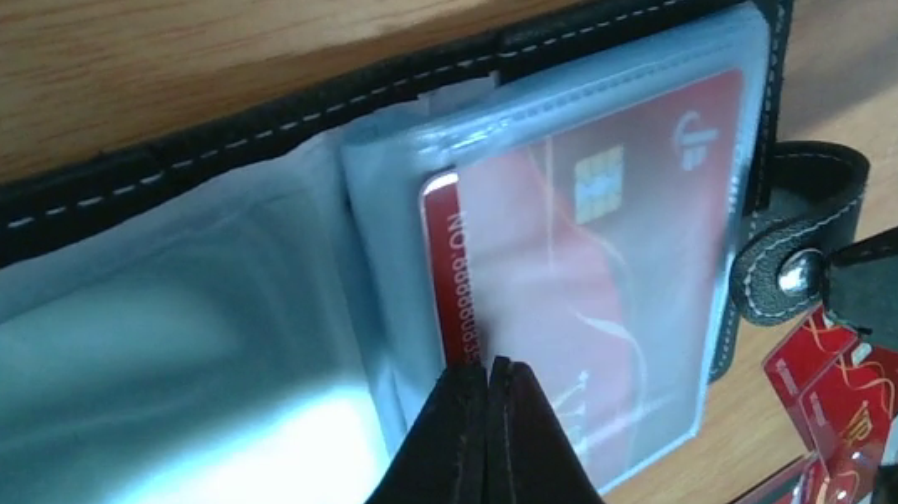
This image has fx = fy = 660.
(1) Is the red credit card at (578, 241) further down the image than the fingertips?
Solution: No.
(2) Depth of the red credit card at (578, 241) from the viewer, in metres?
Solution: Around 0.096m.
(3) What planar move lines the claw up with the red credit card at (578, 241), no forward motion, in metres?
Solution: 0.013m right and 0.020m up, roughly.
